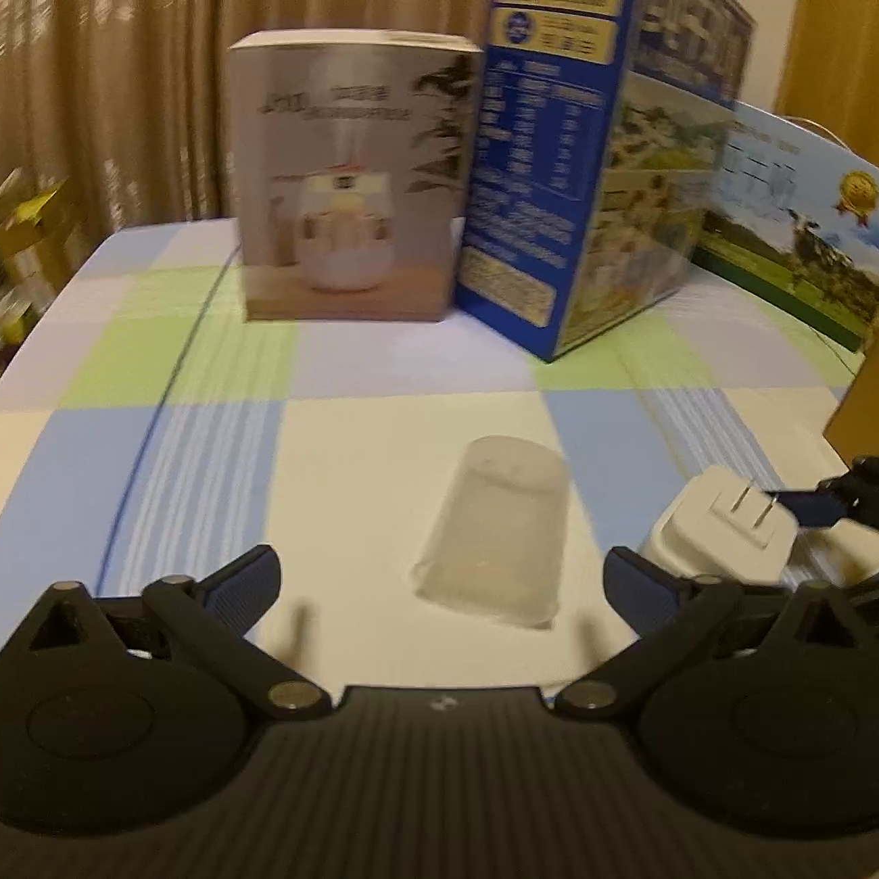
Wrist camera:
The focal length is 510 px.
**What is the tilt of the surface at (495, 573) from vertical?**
90°.

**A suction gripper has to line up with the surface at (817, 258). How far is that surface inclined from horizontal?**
89°.

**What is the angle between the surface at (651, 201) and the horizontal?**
90°.

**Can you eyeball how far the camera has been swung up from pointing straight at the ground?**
45°.

